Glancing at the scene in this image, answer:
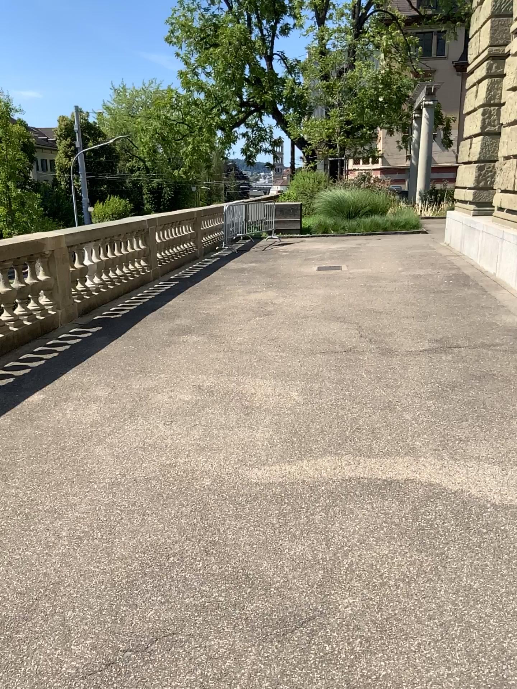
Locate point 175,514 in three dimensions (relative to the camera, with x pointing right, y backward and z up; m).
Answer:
(-0.40, -2.78, -0.86)

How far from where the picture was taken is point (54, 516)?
2832mm

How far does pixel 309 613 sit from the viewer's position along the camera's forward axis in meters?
2.10

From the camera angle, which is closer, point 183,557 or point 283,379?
point 183,557

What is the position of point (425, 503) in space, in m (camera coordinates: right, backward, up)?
(0.81, -2.76, -0.80)

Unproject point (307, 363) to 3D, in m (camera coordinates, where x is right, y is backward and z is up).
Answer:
(0.43, -4.91, -0.23)

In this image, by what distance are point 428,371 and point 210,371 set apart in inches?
71.1

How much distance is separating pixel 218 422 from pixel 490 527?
189 cm

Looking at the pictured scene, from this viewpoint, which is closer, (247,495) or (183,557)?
(183,557)

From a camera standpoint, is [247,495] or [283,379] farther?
[283,379]

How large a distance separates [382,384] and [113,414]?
2.01 metres

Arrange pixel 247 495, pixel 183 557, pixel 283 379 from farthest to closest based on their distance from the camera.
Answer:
pixel 283 379 → pixel 247 495 → pixel 183 557

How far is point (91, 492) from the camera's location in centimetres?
303

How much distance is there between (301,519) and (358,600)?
578mm

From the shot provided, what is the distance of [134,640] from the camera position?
2.01m

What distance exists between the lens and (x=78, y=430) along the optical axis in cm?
389

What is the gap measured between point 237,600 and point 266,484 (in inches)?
35.2

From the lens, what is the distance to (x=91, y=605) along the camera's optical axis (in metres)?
2.20

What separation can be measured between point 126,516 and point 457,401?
2382 millimetres

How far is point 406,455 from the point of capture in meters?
3.29

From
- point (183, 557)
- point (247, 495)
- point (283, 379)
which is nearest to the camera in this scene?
point (183, 557)

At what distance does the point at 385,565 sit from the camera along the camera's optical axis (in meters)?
2.33

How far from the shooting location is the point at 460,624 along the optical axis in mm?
2014
